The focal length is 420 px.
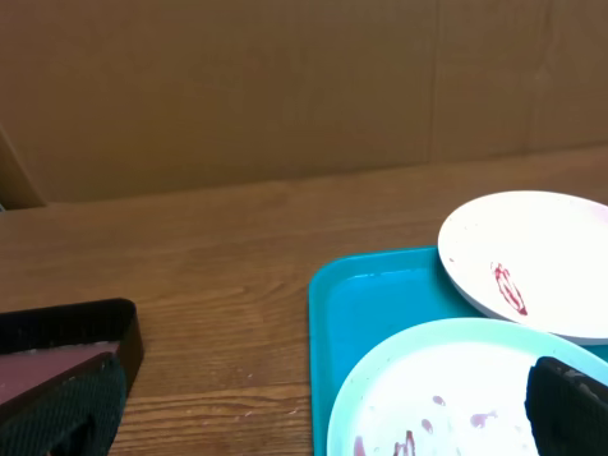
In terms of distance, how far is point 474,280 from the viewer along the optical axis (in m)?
0.337

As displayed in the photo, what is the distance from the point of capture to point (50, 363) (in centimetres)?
34.4

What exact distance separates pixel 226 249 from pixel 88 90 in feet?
0.990

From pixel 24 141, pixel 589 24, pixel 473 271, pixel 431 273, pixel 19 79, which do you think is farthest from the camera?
pixel 24 141

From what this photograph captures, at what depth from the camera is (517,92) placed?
0.546 metres

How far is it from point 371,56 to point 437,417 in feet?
1.419

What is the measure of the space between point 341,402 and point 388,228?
24.5 centimetres

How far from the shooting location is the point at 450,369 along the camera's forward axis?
0.279m

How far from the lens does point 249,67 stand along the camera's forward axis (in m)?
0.538

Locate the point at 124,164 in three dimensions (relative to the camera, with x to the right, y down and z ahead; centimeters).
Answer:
(-26.1, -9.3, 61.9)

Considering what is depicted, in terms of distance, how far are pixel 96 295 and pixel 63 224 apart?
8.50 inches

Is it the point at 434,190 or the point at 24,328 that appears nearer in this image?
the point at 24,328

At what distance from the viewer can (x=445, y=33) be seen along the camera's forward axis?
50.7 centimetres

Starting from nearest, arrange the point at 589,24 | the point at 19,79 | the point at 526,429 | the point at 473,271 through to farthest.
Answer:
the point at 526,429 < the point at 473,271 < the point at 589,24 < the point at 19,79

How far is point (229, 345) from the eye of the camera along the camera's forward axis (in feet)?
1.117

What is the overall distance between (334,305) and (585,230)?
24.4 centimetres

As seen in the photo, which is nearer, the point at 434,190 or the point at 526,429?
the point at 526,429

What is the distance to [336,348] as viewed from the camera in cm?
31.6

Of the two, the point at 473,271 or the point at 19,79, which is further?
the point at 19,79

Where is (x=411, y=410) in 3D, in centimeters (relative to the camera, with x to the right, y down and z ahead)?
(6.9, 11.6, 25.9)

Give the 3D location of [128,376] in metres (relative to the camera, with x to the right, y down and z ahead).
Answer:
(-0.129, 0.110, 0.312)

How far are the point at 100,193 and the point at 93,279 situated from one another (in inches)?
9.33

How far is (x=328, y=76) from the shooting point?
0.540 metres
